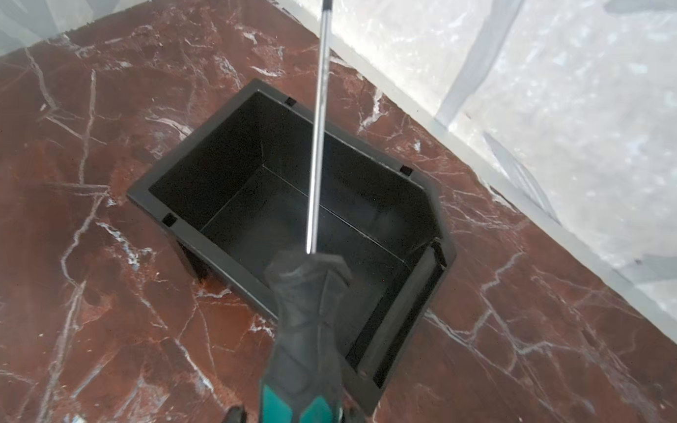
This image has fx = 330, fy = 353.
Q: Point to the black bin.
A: [156, 201]
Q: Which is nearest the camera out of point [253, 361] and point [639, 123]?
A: point [253, 361]
